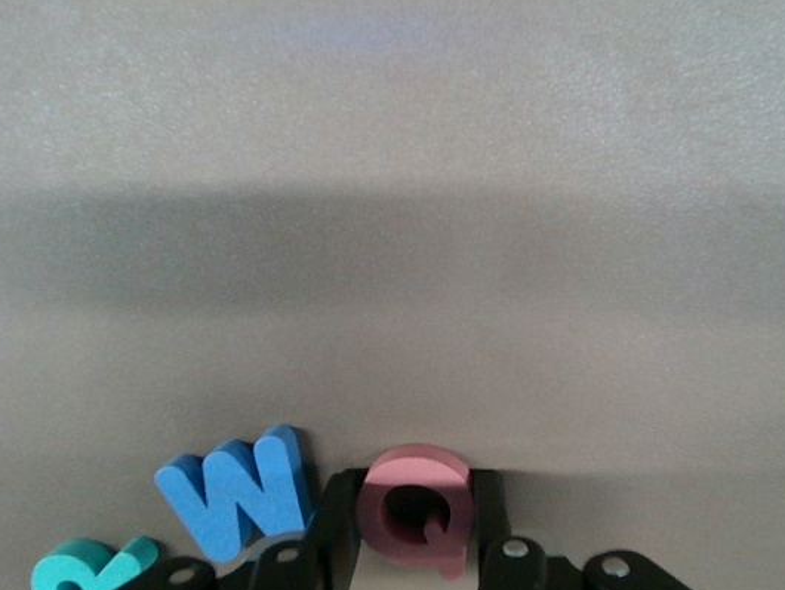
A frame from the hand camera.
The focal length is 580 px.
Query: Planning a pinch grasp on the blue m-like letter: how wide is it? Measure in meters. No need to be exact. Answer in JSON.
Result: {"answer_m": 0.04}
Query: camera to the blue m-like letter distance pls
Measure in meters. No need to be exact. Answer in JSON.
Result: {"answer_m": 0.15}
